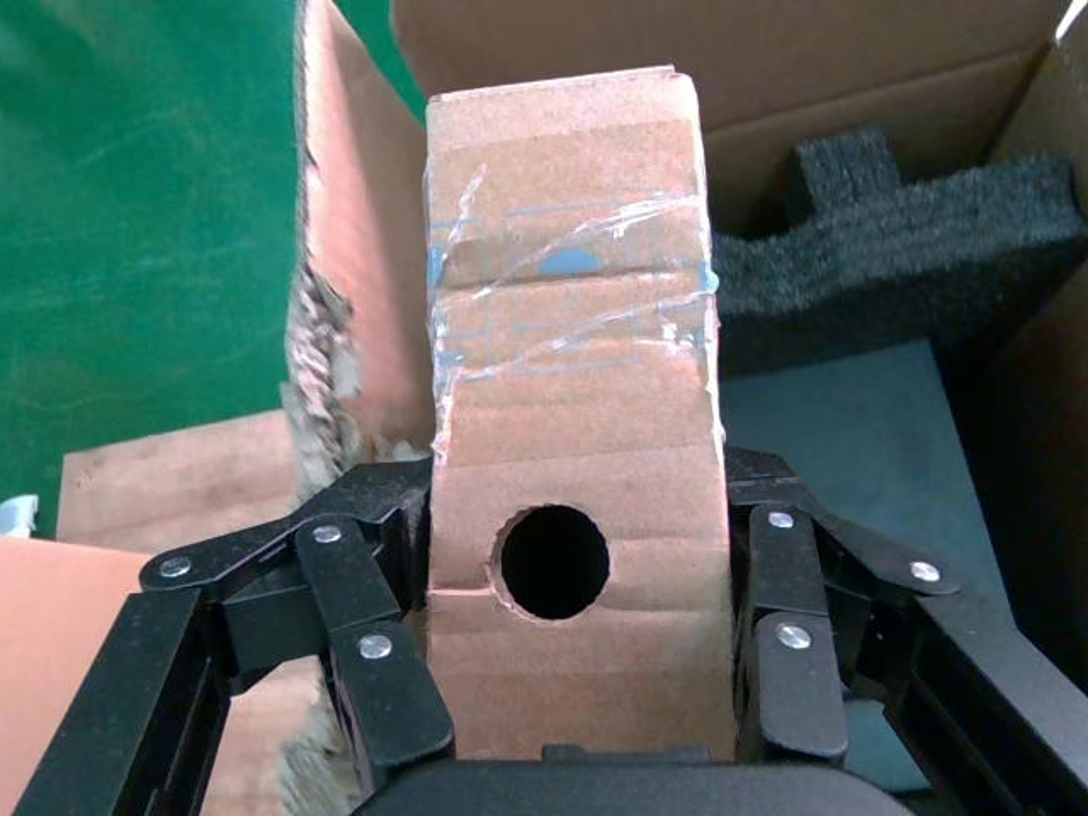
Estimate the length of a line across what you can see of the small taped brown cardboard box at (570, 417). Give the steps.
Actual size ≈ 5.0 cm
Edges: (438, 421), (718, 413)
Apparent size = √((718 - 438)² + (421 - 413)²) = 280 px
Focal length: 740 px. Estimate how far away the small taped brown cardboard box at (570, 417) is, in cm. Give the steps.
Depth = focal length · actual size / apparent size = 740 · 5.0 / 280 = 13.2 cm
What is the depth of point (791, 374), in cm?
39.6
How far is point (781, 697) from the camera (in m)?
0.083
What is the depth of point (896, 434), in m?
0.376
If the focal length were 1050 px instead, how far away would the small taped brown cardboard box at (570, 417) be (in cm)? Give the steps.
Depth = focal length · actual size / apparent size = 1050 · 5.0 / 280 = 18.8 cm
